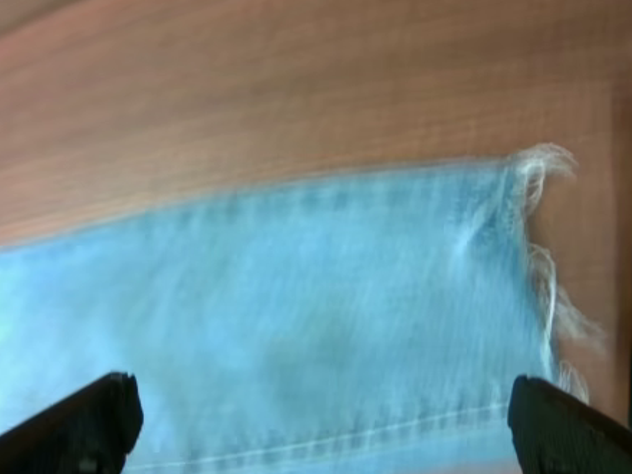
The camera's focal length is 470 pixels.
Question: Tell me if the spot at pixel (x=494, y=359) is beyond 3.7 in from the camera. Yes or no?
Answer: Yes.

Question: For this image, determine the depth of the spot at pixel (x=290, y=417). [inches] Tell me briefly.
Answer: Roughly 8.9 in.

Question: How far is the spot at pixel (x=494, y=359) to the spot at pixel (x=290, y=417), in inches? Tell me briefly.
Answer: Just about 3.9 in.

Question: Is the spot at pixel (x=369, y=326) nearer to the point the photo was taken from than the spot at pixel (x=533, y=408)? Yes or no?
Answer: No.

Question: For this image, is the camera closer to the spot at pixel (x=170, y=285) or not, when compared with the spot at pixel (x=433, y=262)? Yes or no?
Answer: No.

Question: Does the spot at pixel (x=158, y=392) sit beyond the 20 in mark from the camera? Yes or no?
Answer: No.

Question: What's the length of the vector from the spot at pixel (x=158, y=392) to the spot at pixel (x=433, y=262), in inches? Tell me briefly.
Answer: Best guess: 6.4 in.

